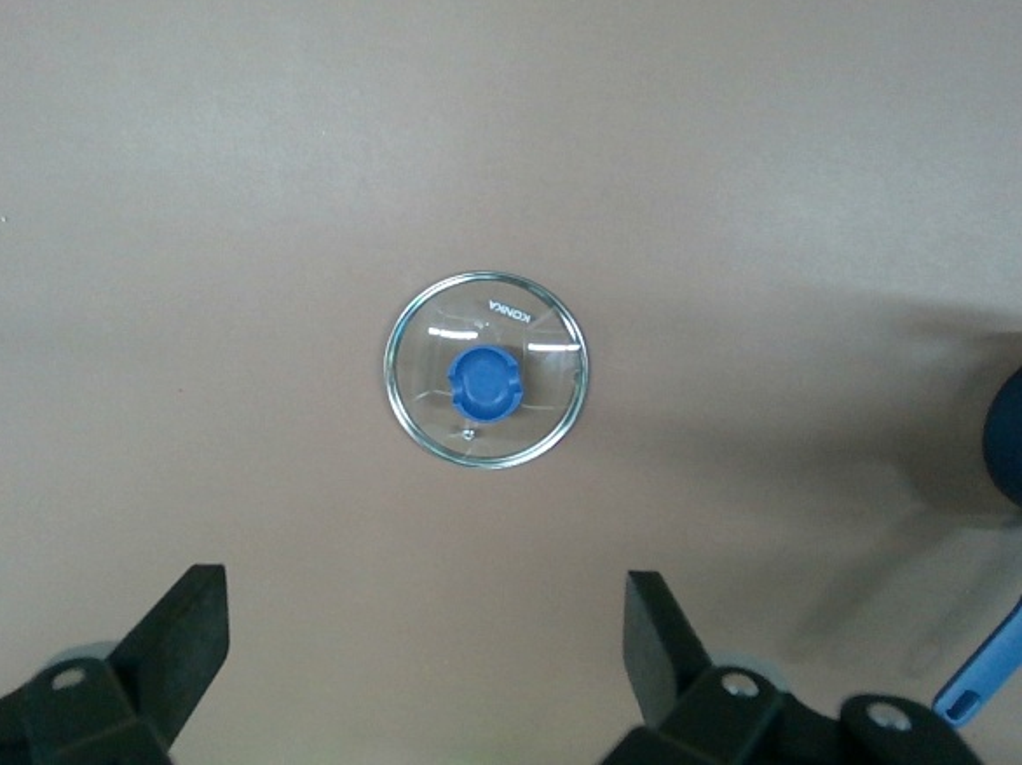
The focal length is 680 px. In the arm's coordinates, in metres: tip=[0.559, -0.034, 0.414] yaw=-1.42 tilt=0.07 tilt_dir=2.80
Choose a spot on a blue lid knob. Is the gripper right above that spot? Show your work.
Blue lid knob: pixel (485, 377)
Going straight down, the gripper lands at: (472, 362)
Error right in the image ≈ 0.010 m
Error up in the image ≈ -0.012 m
Image right, in the arm's axes = (cos(yaw), sin(yaw)) = (cos(-1.42), sin(-1.42)) = (0.150, -0.989)
Image up, in the arm's axes = (-sin(yaw), cos(yaw)) = (0.989, 0.150)
Move = error right · image right + error up · image up = 0.010 · (0.150, -0.989) + (-0.012) · (0.989, 0.150) = (-0.010, -0.012) m
Target = tip + move = (0.559, -0.034) + (-0.010, -0.012) = (0.549, -0.046) m
Length of the move = √((-0.010)² + (-0.012)²) = 0.016 m
Lined up (within 0.02 m)? 0.016 < 0.02, so yes
